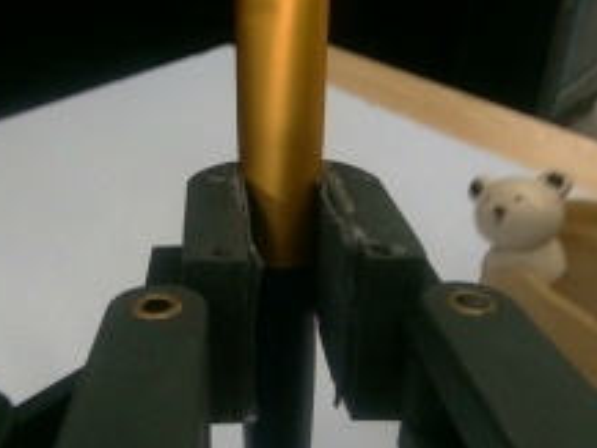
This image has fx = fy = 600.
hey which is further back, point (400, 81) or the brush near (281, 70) Point (400, 81), it's more distant.
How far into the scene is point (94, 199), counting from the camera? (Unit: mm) Point (94, 199) sits about 395 mm away.
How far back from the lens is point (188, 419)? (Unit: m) About 0.056 m.
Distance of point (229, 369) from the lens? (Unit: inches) I'd estimate 3.3 in.
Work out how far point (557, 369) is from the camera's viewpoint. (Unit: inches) Somewhere near 2.6 in.
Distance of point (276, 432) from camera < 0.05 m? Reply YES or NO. NO
